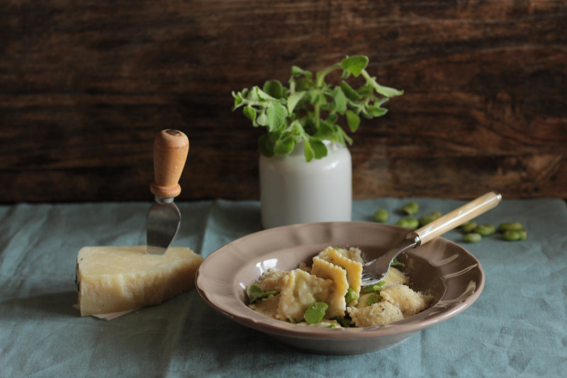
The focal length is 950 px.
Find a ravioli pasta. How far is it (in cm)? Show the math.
Pixel: (338, 292)
Edges: (256, 285), (431, 298)
Size in pixels = sqrt((431 - 256)**2 + (298 - 285)**2) = 175 px
Physical size ~ 14.4 cm
Depth = focal length * physical size / size in pixels = 950 * 14.4 / 175 = 78.2 cm
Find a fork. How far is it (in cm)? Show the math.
Pixel: (427, 234)
Edges: (362, 275), (498, 193)
Size in pixels = sqrt((498 - 362)**2 + (275 - 193)**2) = 159 px
Physical size ~ 14.2 cm
Depth = focal length * physical size / size in pixels = 950 * 14.2 / 159 = 84.8 cm
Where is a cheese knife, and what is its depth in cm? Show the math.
Pixel: (166, 190)
Edges: (157, 254), (173, 130)
Size in pixels = sqrt((173 - 157)**2 + (254 - 130)**2) = 125 px
Physical size ~ 11.1 cm
Depth = focal length * physical size / size in pixels = 950 * 11.1 / 125 = 84.4 cm
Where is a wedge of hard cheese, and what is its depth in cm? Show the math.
Pixel: (132, 276)
Edges: (78, 284), (198, 267)
Size in pixels = sqrt((198 - 78)**2 + (284 - 267)**2) = 121 px
Physical size ~ 10.8 cm
Depth = focal length * physical size / size in pixels = 950 * 10.8 / 121 = 84.8 cm
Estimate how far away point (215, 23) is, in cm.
104.7
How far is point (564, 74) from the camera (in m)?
1.05
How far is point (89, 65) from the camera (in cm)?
106.7
